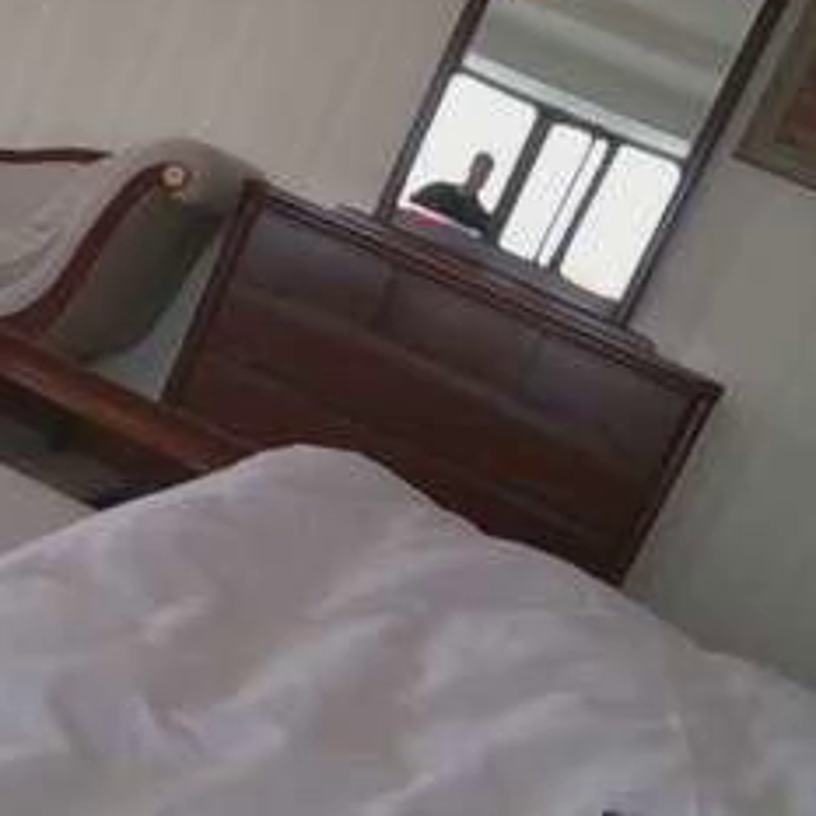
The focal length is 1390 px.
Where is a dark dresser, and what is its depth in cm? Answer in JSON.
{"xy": [400, 348], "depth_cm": 306.0}
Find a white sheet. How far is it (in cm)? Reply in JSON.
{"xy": [260, 716], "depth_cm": 77.9}
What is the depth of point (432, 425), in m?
3.064
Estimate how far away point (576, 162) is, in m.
3.323
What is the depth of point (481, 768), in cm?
87.1
